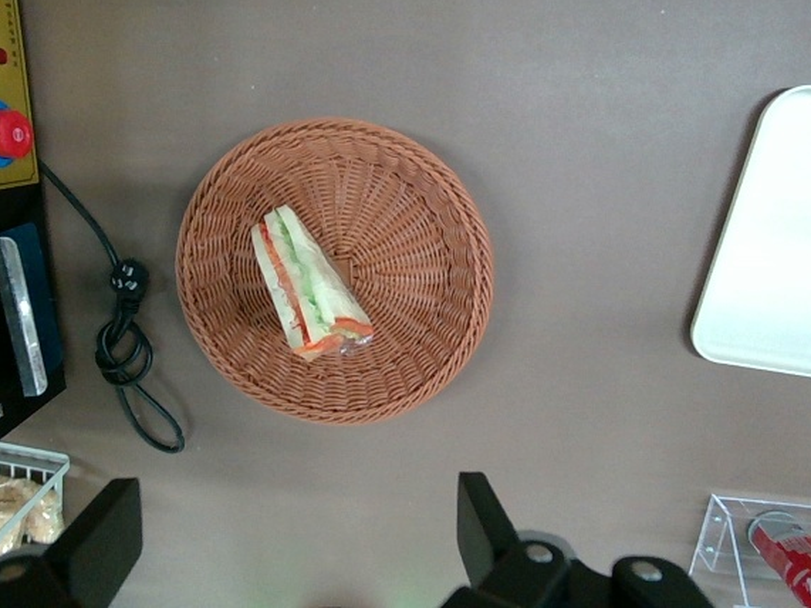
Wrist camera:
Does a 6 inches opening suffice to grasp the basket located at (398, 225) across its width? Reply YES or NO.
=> NO
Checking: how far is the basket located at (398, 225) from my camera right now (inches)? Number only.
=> 21
